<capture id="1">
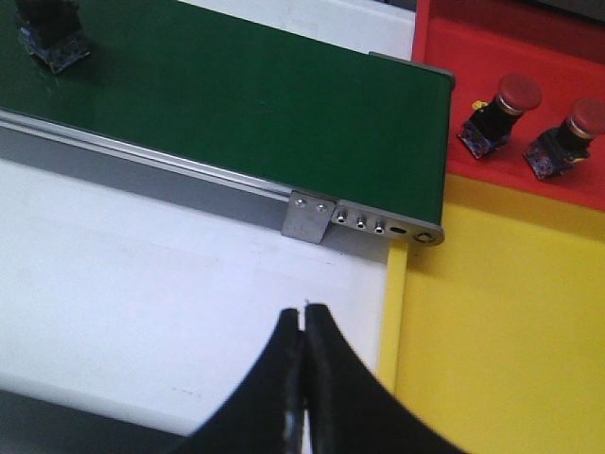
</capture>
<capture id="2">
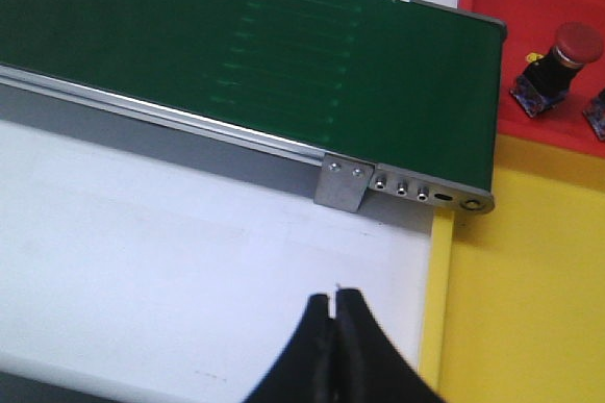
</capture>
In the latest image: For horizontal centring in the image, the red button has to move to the left.
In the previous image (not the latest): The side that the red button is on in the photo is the right.
